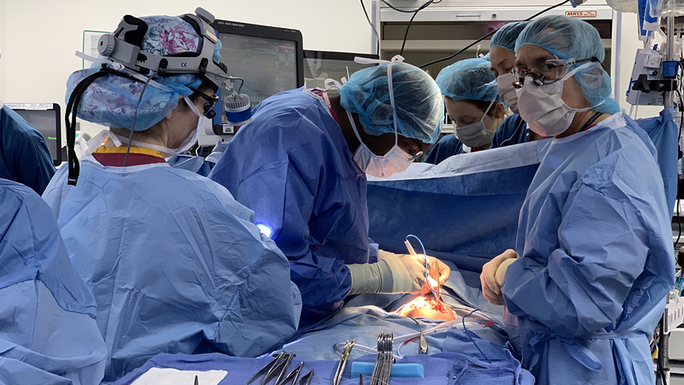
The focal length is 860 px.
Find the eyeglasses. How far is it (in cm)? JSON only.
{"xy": [546, 71], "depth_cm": 174.0}
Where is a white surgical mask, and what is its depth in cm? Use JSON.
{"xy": [395, 151], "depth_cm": 191.4}
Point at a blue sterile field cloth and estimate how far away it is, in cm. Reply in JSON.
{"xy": [456, 205], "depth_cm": 210.0}
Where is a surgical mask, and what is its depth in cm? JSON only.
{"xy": [547, 105], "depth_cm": 172.9}
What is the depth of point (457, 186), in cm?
206.5
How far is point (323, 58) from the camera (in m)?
2.823
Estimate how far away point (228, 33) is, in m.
2.445
